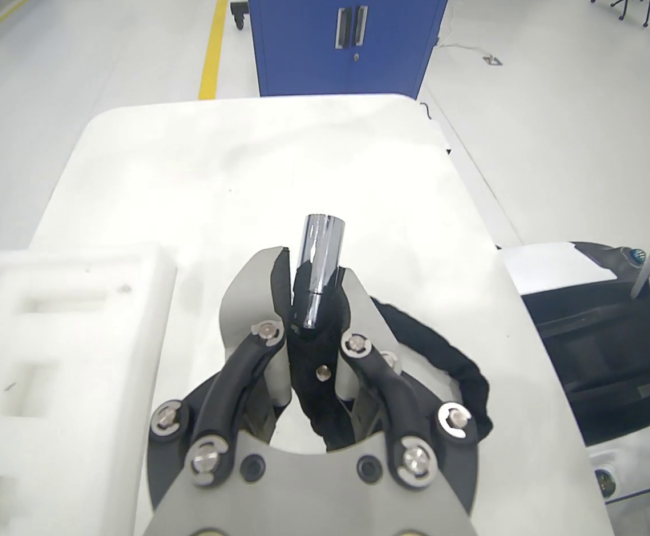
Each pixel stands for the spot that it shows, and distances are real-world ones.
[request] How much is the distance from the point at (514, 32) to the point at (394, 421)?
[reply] 143.4 in.
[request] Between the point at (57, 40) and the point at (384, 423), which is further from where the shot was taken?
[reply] The point at (57, 40).
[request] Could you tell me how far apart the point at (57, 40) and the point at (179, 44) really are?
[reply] 46.1 in.
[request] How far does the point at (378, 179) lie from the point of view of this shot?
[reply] 16.1 in.
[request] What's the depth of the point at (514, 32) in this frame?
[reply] 95.0 in.
